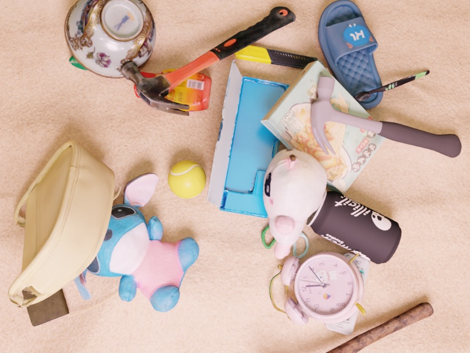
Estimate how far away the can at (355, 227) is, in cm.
93.8
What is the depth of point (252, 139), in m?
0.881
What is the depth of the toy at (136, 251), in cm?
89.8
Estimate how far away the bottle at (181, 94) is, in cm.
97.8
